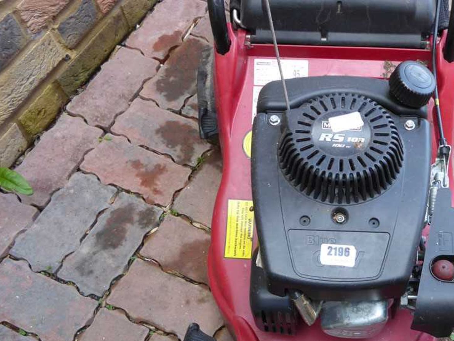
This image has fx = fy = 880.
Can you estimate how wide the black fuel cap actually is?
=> 6.2cm
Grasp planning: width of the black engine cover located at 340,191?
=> 28.1cm
